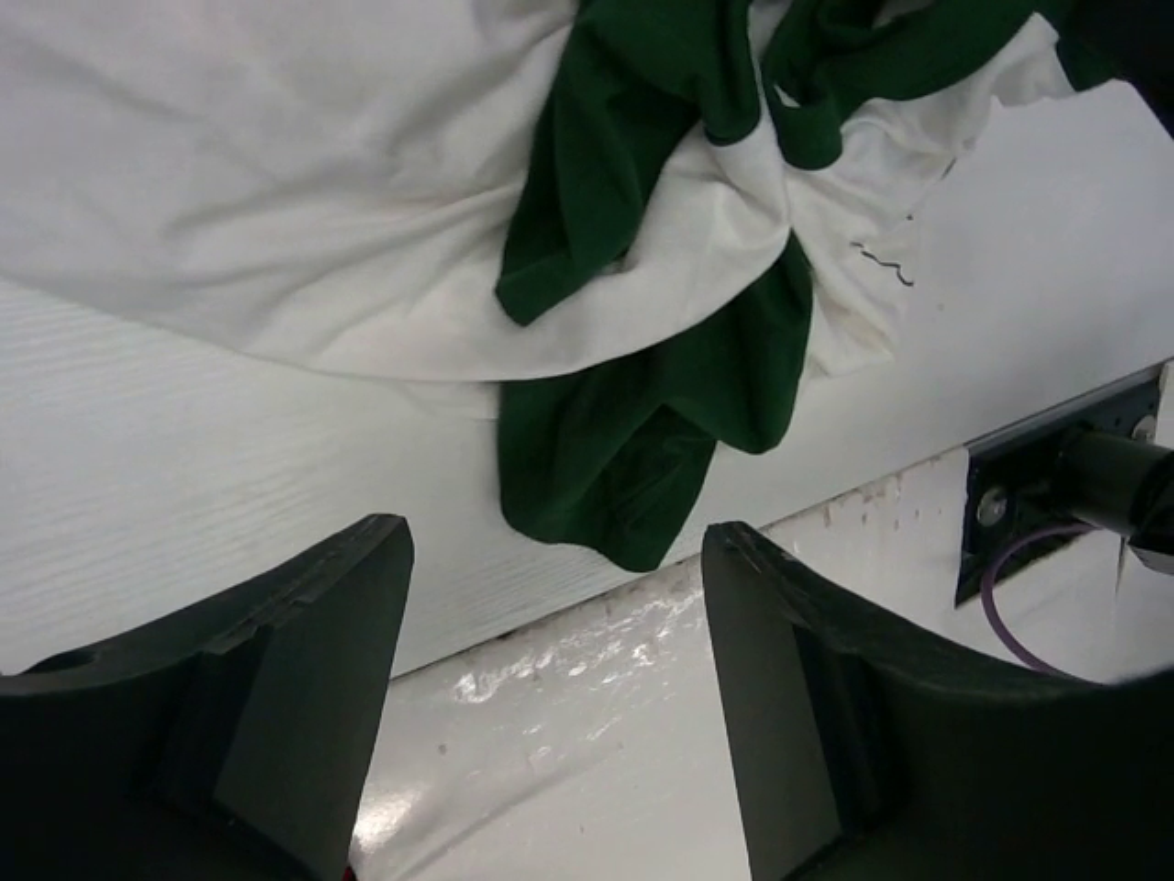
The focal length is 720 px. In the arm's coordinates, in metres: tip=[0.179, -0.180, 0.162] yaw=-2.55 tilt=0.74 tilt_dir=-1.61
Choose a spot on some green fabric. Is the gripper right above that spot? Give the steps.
Green fabric: at (606, 448)
Going straight down, the gripper lands at: (382, 392)
Offset right in the picture ~ 0.075 m
Offset up in the picture ~ -0.021 m
Picture right, in the arm's axes = (cos(yaw), sin(yaw)) = (cos(-2.55), sin(-2.55)) = (-0.830, -0.558)
Picture up, in the arm's axes = (-sin(yaw), cos(yaw)) = (0.558, -0.830)
Move = offset right * picture right + offset up * picture up = 0.075 * (-0.830, -0.558) + (-0.021) * (0.558, -0.830) = (-0.074, -0.024) m
Target = tip + move = (0.179, -0.180) + (-0.074, -0.024) = (0.105, -0.204) m
Distance to move = sqrt((-0.074)**2 + (-0.024)**2) = 0.078 m
Lined up (within 0.02 m)? 0.078 >= 0.02, so no
